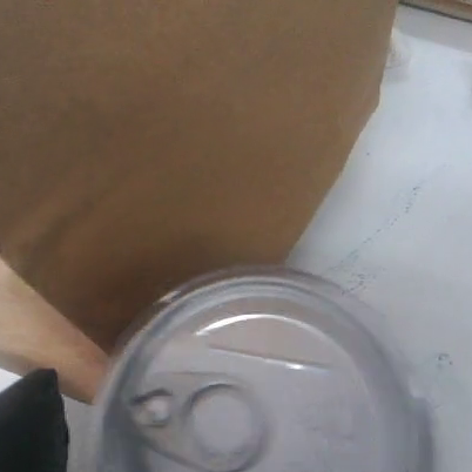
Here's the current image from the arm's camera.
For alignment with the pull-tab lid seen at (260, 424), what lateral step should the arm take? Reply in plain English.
Roughly 0.1 inches to the left.
